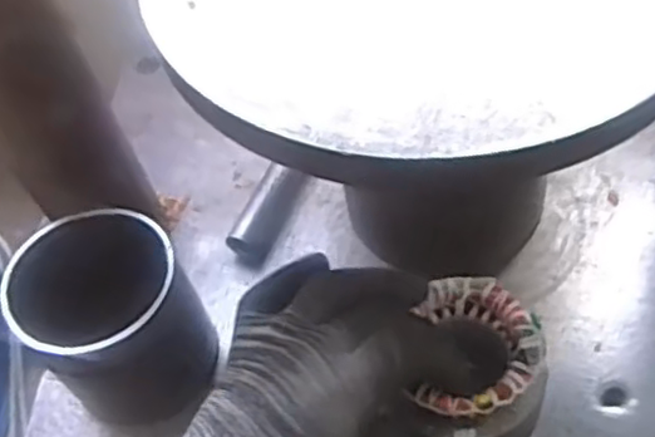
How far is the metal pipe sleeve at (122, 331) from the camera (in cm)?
45.0
